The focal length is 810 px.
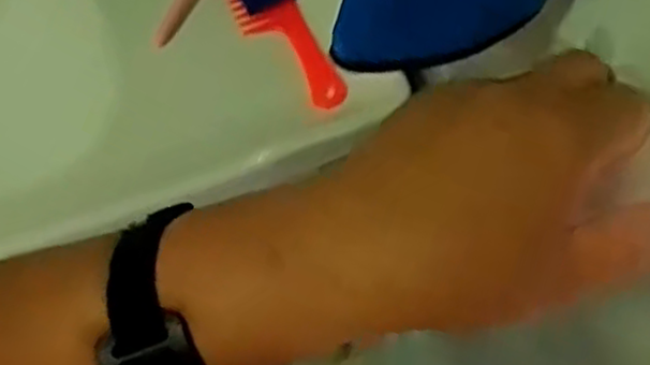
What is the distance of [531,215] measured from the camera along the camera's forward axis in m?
0.275

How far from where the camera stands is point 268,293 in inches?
10.97

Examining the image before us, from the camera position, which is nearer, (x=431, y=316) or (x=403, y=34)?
(x=431, y=316)

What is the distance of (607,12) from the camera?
45.2 centimetres

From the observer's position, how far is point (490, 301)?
28.4cm

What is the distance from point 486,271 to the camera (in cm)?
28.0

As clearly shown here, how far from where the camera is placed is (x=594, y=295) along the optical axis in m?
0.290

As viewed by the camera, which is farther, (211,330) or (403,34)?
(403,34)

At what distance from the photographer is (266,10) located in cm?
77.5

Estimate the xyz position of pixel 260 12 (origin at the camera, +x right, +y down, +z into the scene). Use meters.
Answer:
(-0.062, -0.163, 0.771)

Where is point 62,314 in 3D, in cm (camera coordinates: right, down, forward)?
(-10.1, 5.0, 31.2)

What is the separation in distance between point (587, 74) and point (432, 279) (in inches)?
3.84

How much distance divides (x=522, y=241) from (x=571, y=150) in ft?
0.113

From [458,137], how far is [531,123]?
0.082ft

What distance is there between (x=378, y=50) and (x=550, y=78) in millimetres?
196

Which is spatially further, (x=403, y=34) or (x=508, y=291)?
(x=403, y=34)

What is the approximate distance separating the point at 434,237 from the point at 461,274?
17mm

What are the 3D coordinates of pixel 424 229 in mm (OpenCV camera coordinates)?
(33, 16, 275)

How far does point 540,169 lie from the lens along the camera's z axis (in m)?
0.273

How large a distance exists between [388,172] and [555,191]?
56mm

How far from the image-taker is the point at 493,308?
0.937ft
